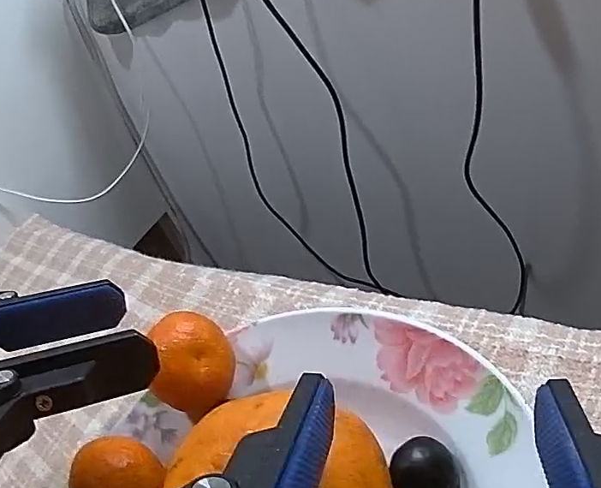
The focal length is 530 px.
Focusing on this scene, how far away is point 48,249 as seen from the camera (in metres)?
0.43

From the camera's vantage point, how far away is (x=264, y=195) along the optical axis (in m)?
0.56

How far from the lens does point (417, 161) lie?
0.41 metres

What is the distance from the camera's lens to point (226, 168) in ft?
1.83

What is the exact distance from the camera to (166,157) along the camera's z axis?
613mm

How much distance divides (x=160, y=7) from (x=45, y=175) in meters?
0.22

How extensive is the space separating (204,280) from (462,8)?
23.2cm

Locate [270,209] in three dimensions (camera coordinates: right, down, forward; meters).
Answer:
(-0.032, -0.037, 0.567)

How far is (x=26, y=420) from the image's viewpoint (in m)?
0.13

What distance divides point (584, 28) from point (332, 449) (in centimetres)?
27.5

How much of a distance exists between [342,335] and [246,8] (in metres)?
0.30

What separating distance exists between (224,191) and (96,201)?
157mm

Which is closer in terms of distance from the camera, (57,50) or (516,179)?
(516,179)

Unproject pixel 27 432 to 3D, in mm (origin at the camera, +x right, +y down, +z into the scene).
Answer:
(-79, 50, 126)

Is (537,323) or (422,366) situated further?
(537,323)

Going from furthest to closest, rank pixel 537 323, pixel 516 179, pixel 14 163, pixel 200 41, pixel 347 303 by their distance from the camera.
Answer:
1. pixel 14 163
2. pixel 200 41
3. pixel 516 179
4. pixel 347 303
5. pixel 537 323

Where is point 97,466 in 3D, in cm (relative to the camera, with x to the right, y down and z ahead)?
(-7.4, 7.3, 16.1)

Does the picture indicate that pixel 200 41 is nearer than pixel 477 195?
No

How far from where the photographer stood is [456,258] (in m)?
0.46

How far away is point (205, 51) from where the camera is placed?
1.496 feet

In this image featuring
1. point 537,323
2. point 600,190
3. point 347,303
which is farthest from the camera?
point 600,190

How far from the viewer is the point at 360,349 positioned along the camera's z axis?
0.20 meters

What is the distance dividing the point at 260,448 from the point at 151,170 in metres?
0.59
